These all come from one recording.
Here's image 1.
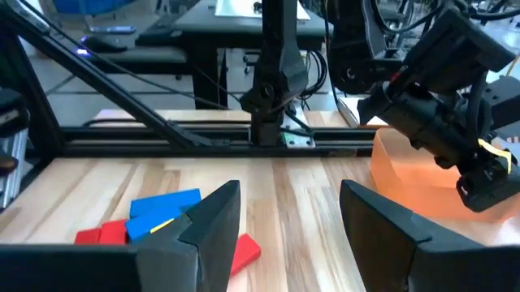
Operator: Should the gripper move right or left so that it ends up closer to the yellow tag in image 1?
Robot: right
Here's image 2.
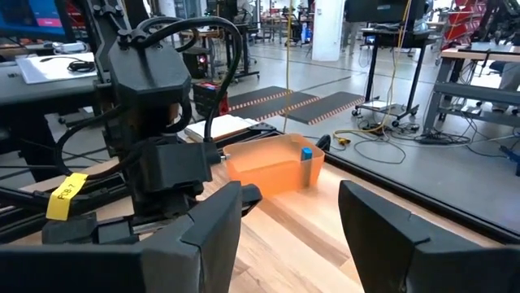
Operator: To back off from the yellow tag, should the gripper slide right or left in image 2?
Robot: right
